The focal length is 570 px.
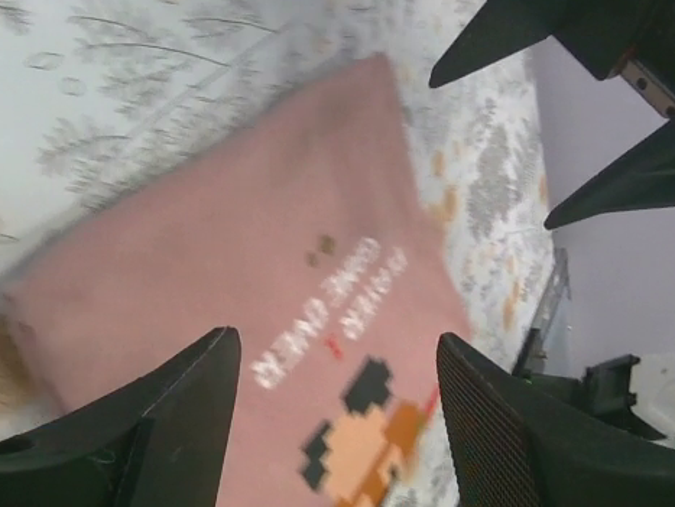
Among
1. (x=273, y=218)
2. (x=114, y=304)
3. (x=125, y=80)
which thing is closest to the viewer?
(x=114, y=304)

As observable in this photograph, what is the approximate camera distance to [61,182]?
0.189m

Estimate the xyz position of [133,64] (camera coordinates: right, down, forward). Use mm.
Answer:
(-76, -71, 213)

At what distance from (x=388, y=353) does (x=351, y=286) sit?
0.164 ft

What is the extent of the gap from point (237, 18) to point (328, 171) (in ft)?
0.272

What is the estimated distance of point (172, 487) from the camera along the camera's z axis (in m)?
0.093

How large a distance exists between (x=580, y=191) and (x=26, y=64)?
20.6cm

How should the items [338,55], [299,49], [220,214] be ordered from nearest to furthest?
[220,214] < [299,49] < [338,55]

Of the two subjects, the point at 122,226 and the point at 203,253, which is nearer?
the point at 122,226

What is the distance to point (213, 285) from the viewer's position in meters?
0.222

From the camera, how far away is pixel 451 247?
1.581 feet

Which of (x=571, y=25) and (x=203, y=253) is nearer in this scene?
(x=203, y=253)

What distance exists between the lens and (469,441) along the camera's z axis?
108mm

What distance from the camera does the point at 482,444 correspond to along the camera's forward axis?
0.098 m

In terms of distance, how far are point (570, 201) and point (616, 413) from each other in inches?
16.57

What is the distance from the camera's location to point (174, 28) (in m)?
0.230

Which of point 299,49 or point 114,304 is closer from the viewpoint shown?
point 114,304

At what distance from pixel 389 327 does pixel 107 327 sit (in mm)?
180

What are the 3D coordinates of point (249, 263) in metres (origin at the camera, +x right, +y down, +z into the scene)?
(-0.037, 0.004, 0.239)

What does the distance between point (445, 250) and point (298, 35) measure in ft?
0.758

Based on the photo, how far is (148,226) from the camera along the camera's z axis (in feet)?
0.666

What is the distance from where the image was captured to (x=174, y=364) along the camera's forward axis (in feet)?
0.374

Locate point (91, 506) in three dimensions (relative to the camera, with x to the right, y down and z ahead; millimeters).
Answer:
(-28, 29, 63)
